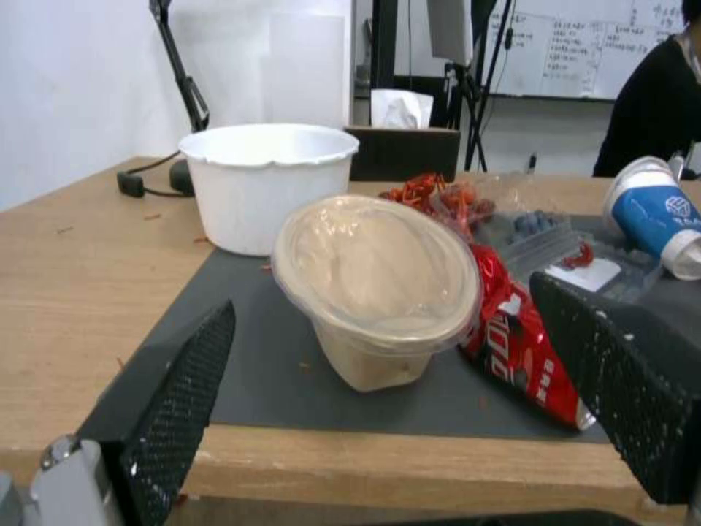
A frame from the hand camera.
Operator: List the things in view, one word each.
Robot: gripper, table, mat, container, tub, can, packaging, tissues, whiteboard, person
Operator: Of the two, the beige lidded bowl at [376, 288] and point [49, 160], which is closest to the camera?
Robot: beige lidded bowl at [376, 288]
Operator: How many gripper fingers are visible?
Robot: Two fingers
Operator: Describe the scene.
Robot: A gripper with two black textured fingers faces a wooden table with a dark grey mat. On the table are a beige container with a clear lid, a white tub, a crushed red can, clear plastic packaging with scraps, and a blue and white cup-like item on its side. Behind it are a tissue box, a whiteboard with writing and a person in black.
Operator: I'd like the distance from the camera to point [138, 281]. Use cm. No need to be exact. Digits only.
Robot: 38
